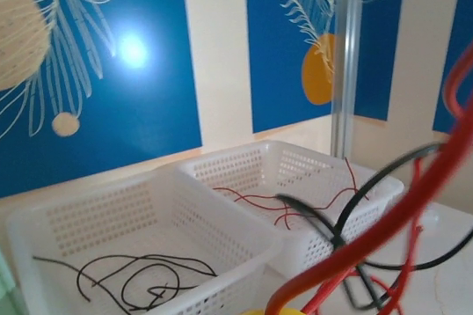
Q1. Which side of the image is free of the soft bright glare, right or left?
A1. right

Q2. Turn this picture through a full turn: is the soft bright glare then on the left or right of it?
A2. left

Q3. Which side should I shove the white perforated basket at pixel (152,213) from, left or right, so it slides out of the frame across the more distant side edge?
A3. left

